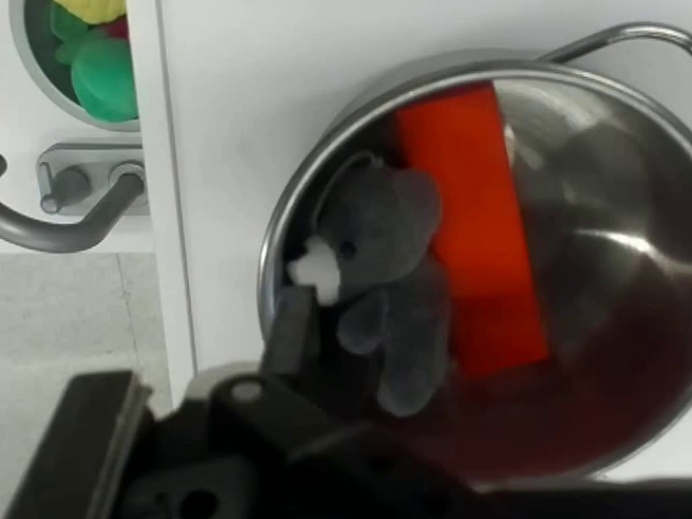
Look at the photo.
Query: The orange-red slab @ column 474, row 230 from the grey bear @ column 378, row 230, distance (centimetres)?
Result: Approx. 3.4 cm
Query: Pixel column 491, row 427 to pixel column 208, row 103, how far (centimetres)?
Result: Approx. 12.7 cm
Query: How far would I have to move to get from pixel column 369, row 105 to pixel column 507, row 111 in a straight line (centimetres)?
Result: Approx. 5.6 cm
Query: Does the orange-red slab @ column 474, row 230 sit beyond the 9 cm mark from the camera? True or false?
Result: True
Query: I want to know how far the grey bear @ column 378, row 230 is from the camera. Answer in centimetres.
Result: Approx. 20.0 cm
